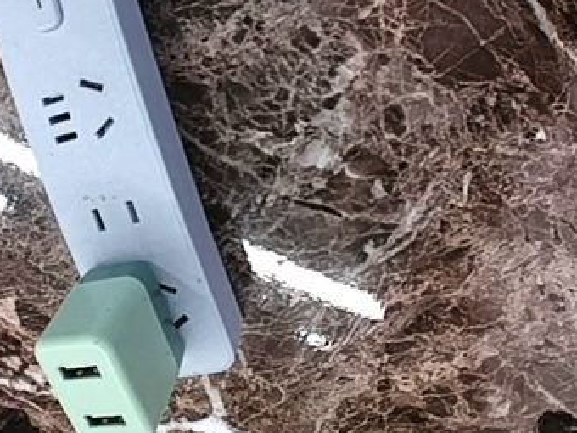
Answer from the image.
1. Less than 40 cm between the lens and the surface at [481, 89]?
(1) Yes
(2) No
(1)
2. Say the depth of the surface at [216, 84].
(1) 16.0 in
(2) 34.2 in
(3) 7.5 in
(3)
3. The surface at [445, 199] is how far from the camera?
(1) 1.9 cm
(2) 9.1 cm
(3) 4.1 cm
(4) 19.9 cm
(4)
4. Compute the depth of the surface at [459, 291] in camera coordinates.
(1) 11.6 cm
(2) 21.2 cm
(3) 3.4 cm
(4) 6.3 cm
(2)
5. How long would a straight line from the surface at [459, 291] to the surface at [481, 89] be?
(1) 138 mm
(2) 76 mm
(2)
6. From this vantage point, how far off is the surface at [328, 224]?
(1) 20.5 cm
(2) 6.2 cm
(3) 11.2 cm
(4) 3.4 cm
(1)
